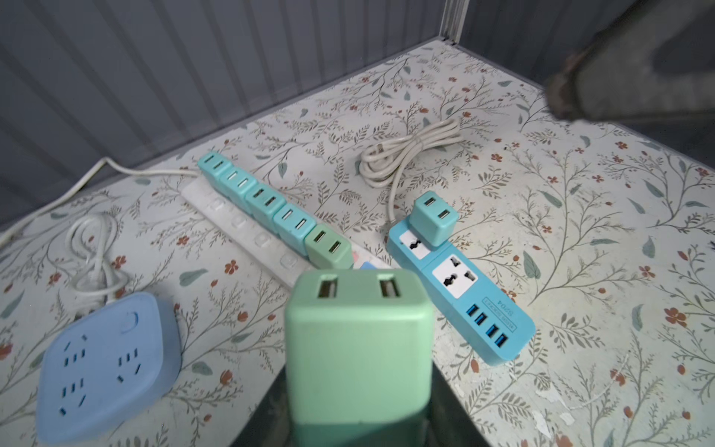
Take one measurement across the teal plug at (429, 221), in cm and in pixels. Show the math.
Actual span: about 4.4 cm
Edges: (416, 235), (447, 203)
Apparent span = sqrt((447 - 416)^2 + (235 - 203)^2) = 45 px
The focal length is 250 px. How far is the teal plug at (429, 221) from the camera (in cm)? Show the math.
Distance = focal length * actual span / apparent span = 250 * 4.4 / 45 = 24.4 cm
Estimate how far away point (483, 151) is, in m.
0.394
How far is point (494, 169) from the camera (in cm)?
37.2
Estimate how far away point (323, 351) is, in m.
0.065
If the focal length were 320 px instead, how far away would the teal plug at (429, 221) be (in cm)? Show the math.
Distance = focal length * actual span / apparent span = 320 * 4.4 / 45 = 31.3 cm
